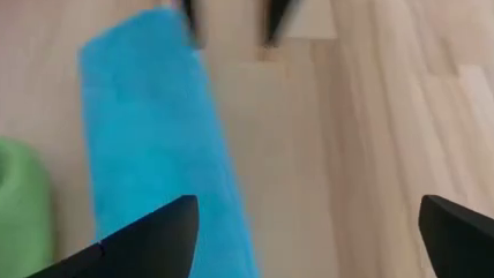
lateral move to align with the blue cloth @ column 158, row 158 (cm; count right as positive):
-8
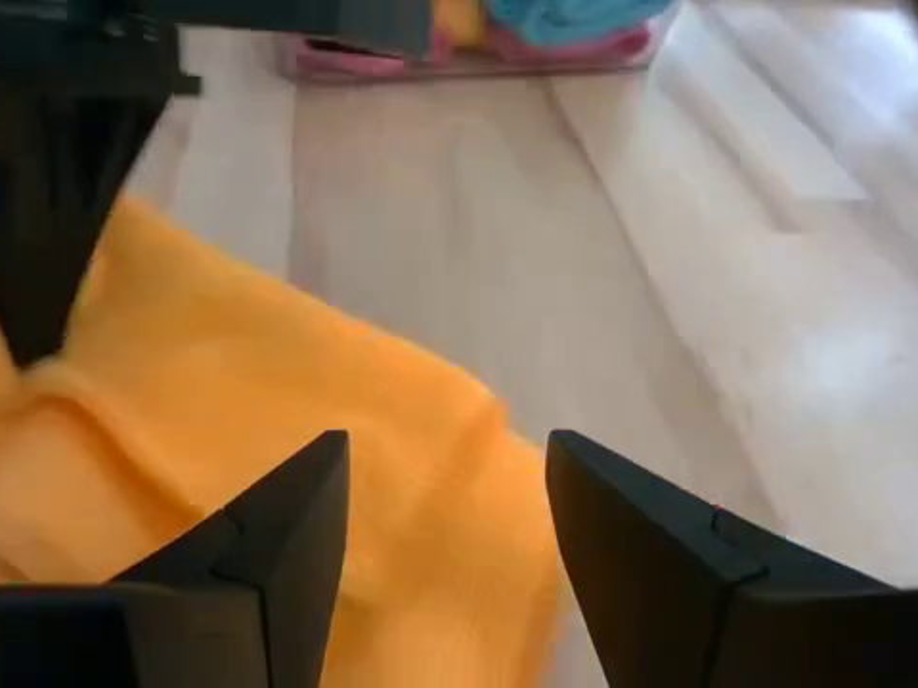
lateral move to align with the orange microfiber towel @ column 44, row 469 (cm; use signs: + is right):
-9
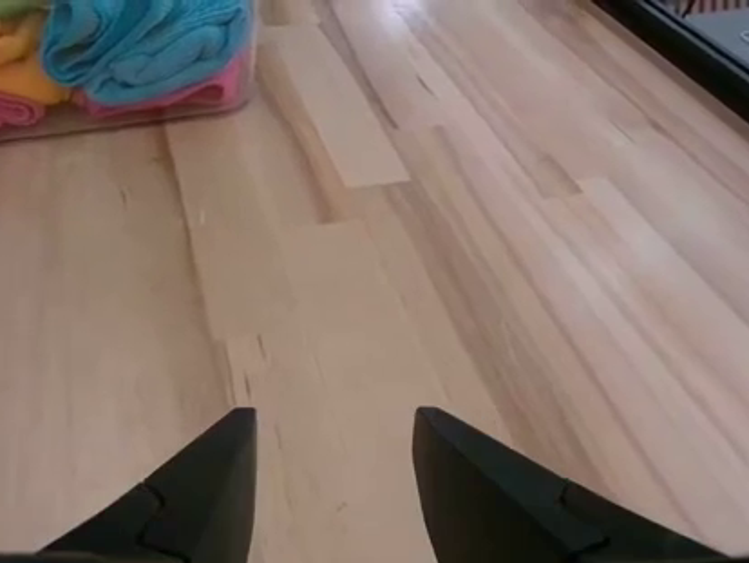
lateral move to align with the blue towel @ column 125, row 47 (cm; count right as positive):
-11
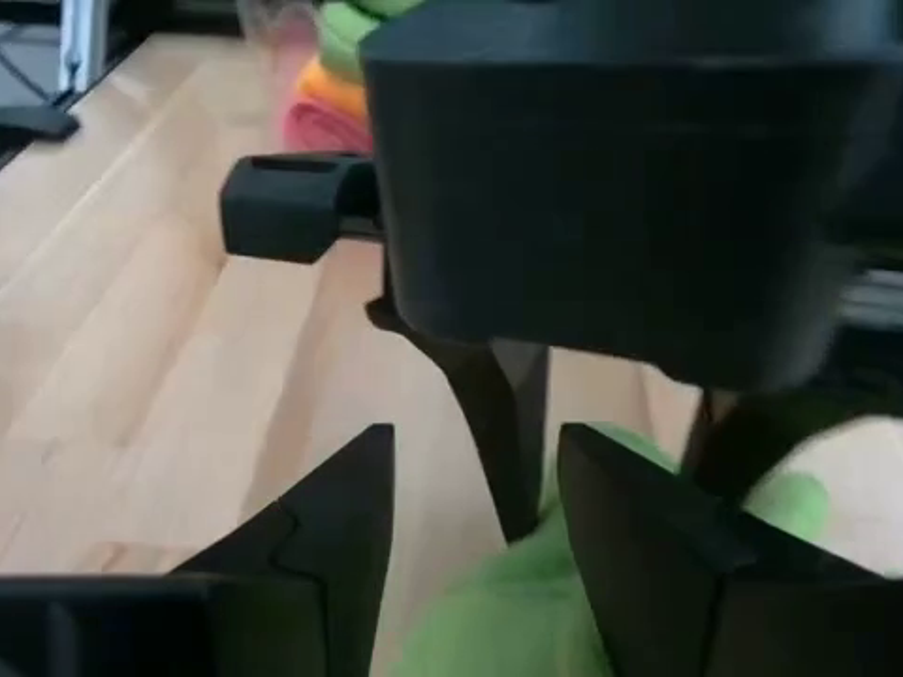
lateral move to align with the orange towel @ column 322, row 85 (cm; use signs: + is right):
-6
